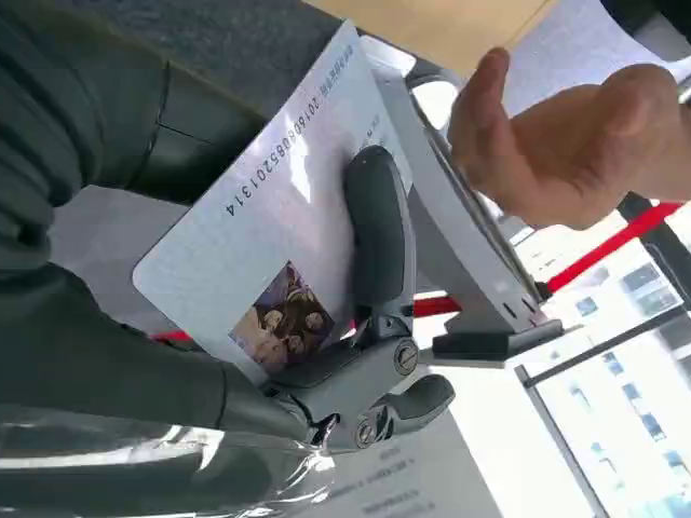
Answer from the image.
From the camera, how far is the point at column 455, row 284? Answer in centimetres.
121.4 cm.
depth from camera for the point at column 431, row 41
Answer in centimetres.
47.1 cm.
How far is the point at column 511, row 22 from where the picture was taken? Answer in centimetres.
48.8 cm.
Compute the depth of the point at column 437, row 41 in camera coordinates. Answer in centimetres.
47.4 cm.
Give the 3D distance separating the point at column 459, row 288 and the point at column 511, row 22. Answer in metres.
0.800 m.
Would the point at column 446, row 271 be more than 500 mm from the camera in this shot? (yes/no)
Yes.
